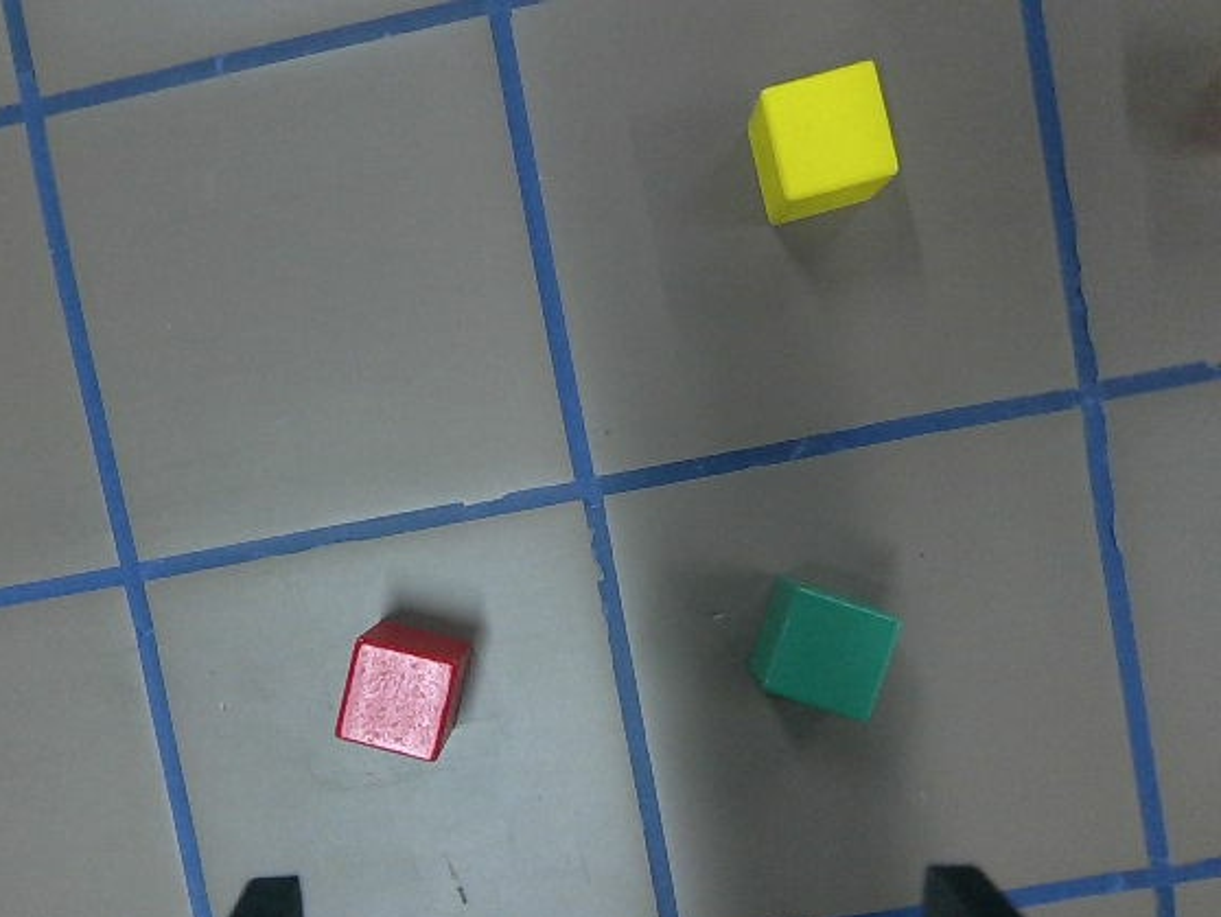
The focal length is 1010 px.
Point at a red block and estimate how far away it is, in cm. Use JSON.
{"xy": [401, 699], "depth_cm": 46.6}
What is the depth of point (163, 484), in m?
0.514
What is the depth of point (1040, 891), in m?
0.496
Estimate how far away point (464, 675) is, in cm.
50.3
